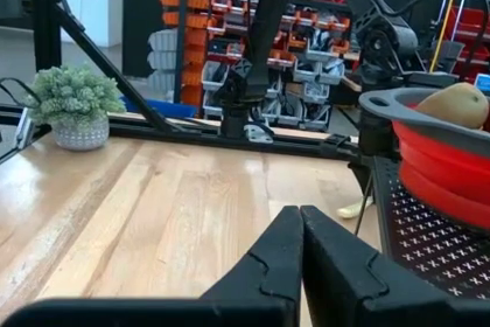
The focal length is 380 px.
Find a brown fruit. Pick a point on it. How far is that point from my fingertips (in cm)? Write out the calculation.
Where the fingertips would meet: pixel (296, 221), depth ~ 10.9 cm
Brown fruit: pixel (454, 105), depth ~ 31.4 cm
Forward = object depth - fingertip depth = 31.4 - 10.9 = 20.5 cm
Right of the fingertips ~ 15.2 cm
Down from the fingertips ~ -6.1 cm
Straight-line distance = sqrt(forward**2 + right**2 + down**2) = sqrt(20.5**2 + 15.2**2 + (-6.1)**2) = 26.2 cm
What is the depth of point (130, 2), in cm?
422.4
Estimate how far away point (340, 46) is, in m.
2.368
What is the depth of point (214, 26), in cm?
239.0
